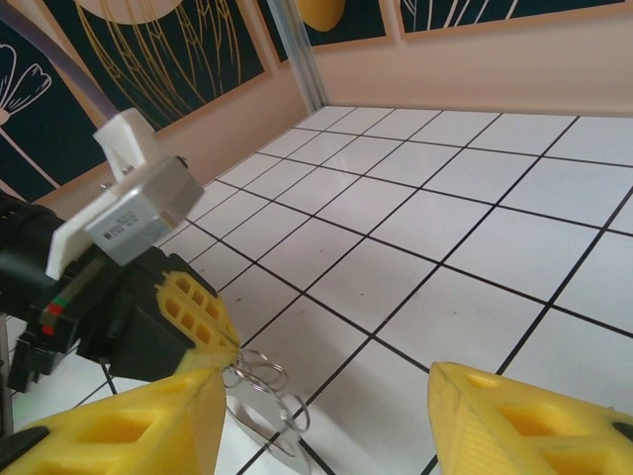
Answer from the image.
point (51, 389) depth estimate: 42.8 centimeters
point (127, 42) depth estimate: 66.2 centimeters
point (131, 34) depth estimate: 66.3 centimeters
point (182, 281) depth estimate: 23.0 centimeters
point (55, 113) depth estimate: 62.7 centimeters
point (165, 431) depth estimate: 6.3 centimeters
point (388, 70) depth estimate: 72.4 centimeters
